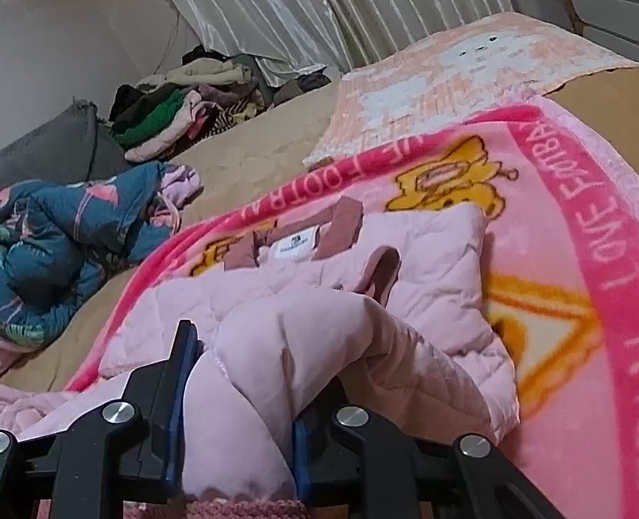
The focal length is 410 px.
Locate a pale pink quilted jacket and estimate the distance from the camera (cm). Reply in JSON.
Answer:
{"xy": [426, 261], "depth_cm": 39.6}

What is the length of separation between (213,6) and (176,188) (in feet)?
6.433

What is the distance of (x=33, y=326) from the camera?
85.4 centimetres

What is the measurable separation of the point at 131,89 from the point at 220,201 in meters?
1.627

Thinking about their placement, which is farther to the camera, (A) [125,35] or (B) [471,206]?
(A) [125,35]

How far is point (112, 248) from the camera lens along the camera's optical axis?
3.363ft

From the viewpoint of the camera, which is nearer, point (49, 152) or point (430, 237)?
point (430, 237)

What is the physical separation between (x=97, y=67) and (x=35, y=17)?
0.633 metres

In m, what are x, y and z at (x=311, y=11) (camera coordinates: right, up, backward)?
(0.017, 1.603, -2.340)

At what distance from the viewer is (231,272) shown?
0.529 m

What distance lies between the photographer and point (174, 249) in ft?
2.882

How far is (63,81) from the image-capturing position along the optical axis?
6.987 ft

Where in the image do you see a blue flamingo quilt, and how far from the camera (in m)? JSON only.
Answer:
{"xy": [23, 275], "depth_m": 0.880}

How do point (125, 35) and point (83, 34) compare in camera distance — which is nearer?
point (83, 34)

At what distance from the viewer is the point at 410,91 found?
1047mm

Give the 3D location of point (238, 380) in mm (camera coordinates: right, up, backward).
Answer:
(-18, -28, -91)

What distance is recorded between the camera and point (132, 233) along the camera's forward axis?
1.030m

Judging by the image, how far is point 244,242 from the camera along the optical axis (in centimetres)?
66.9

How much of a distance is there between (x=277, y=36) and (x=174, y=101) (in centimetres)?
94.2
